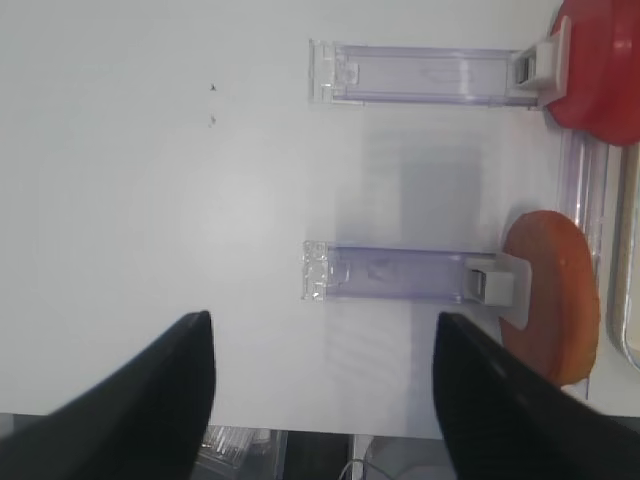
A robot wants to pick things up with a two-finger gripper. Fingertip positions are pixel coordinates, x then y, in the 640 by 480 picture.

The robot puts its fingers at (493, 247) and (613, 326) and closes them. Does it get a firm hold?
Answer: Yes

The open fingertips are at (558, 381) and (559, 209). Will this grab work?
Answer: Yes

